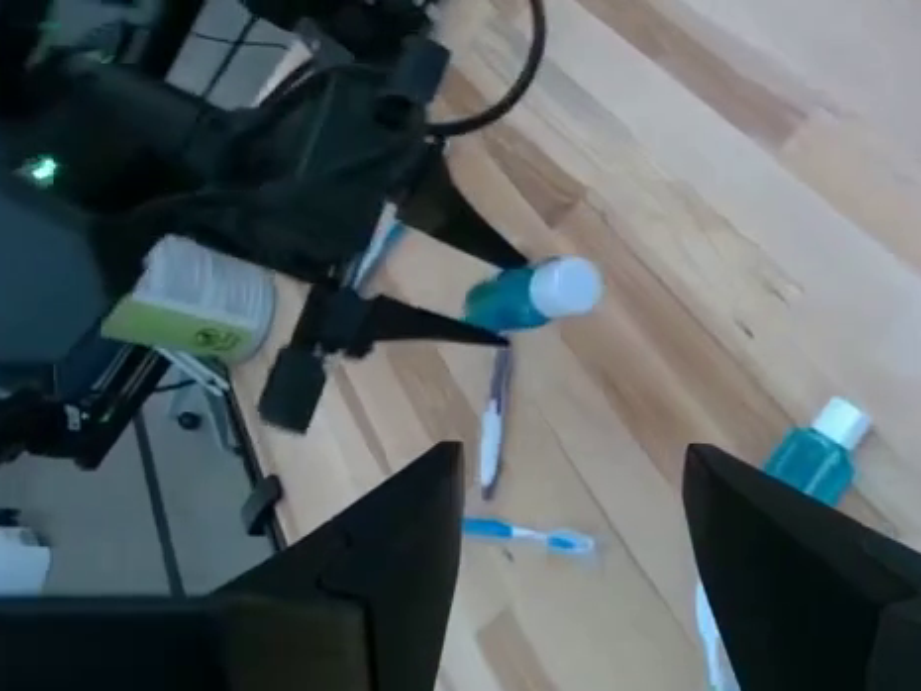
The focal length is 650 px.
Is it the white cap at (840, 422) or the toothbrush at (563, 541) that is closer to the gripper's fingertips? white cap
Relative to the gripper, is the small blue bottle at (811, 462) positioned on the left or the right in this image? right
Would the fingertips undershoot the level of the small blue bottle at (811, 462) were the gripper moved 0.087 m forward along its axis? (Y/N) Y
